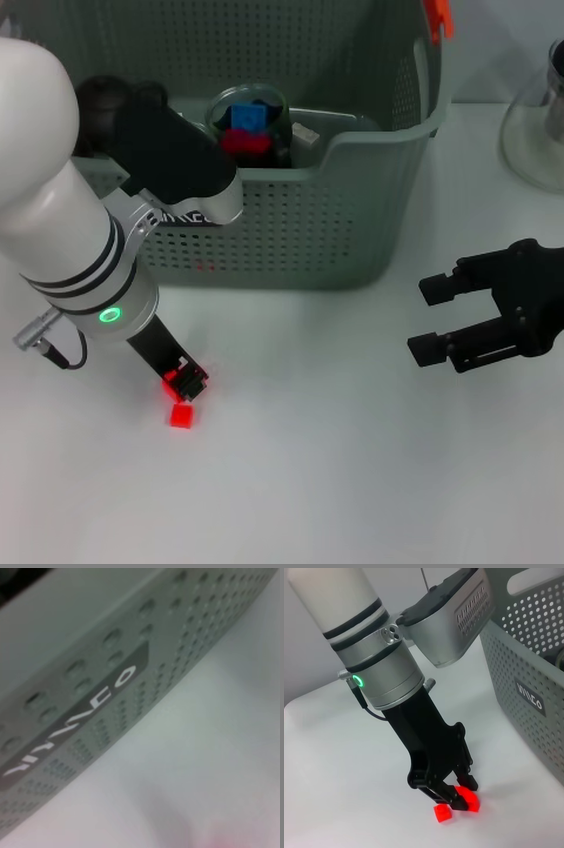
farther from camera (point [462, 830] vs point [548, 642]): Point [548, 642].
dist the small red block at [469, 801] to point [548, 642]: 0.28 metres.
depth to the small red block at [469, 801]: 0.38 metres.
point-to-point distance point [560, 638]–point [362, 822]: 0.38 metres.
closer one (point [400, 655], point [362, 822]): Point [400, 655].
